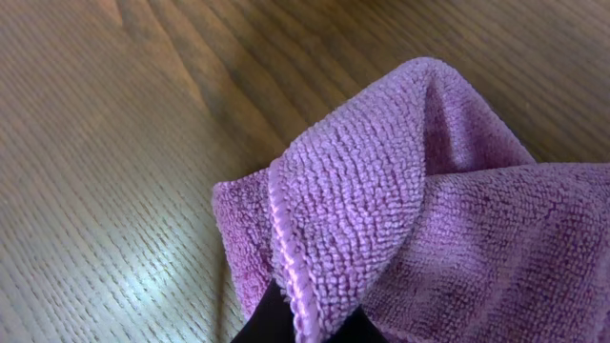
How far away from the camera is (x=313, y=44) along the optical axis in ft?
0.54

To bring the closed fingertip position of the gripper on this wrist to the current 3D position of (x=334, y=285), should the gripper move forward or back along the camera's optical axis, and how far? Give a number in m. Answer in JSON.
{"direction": "back", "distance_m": 0.028}

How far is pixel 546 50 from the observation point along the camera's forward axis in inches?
6.06

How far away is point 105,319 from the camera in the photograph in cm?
13.9

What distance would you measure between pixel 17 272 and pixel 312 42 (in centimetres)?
18.4

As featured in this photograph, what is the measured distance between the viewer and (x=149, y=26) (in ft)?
0.56

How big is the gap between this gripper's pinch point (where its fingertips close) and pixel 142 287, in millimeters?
89

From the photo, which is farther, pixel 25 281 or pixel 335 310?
pixel 25 281

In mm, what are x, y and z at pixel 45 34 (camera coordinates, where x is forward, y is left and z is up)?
(175, 147, 78)

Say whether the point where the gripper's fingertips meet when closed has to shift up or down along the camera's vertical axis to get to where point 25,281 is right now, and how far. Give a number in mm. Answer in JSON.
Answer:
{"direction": "down", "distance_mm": 18}

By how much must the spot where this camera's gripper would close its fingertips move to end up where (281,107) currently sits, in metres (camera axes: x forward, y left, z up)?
(0.062, 0.010, 0.067)

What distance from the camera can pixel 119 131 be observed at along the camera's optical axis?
0.523 ft

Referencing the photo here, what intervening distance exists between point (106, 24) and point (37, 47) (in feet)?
0.13

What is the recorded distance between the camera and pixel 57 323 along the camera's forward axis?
0.14 meters

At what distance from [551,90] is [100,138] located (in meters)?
0.23

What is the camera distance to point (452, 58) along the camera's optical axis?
0.16 metres

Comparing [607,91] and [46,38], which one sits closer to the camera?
[607,91]

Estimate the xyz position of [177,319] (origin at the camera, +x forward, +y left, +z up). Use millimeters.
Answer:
(137, 56, -67)

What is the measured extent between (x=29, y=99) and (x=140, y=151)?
0.07 m

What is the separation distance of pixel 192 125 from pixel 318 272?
0.12m

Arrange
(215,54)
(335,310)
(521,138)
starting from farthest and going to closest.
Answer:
(215,54), (521,138), (335,310)

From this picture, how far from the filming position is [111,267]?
5.69 inches

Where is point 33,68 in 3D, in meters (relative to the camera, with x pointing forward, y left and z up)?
(0.171, 0.150, 0.057)

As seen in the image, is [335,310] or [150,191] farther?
[150,191]

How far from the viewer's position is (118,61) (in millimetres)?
169

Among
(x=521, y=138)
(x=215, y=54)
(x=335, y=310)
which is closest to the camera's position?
(x=335, y=310)

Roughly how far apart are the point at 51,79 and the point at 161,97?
0.07m
